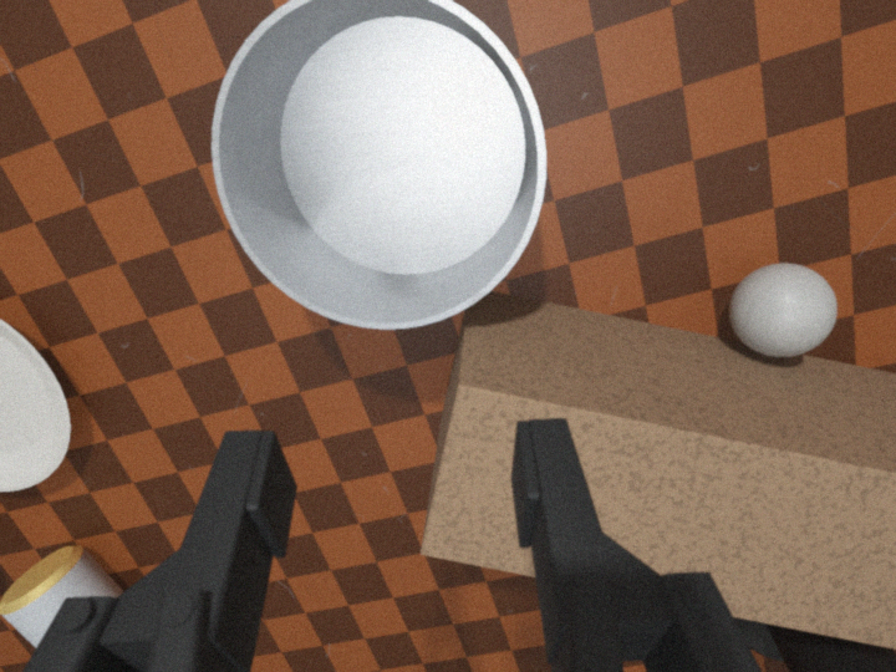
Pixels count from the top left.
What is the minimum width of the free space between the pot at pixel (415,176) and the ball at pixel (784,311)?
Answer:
11.0 cm
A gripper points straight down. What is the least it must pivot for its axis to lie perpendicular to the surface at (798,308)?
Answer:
25°
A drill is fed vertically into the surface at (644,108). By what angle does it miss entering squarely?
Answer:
0°
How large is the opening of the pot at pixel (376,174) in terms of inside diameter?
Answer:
12.0 cm
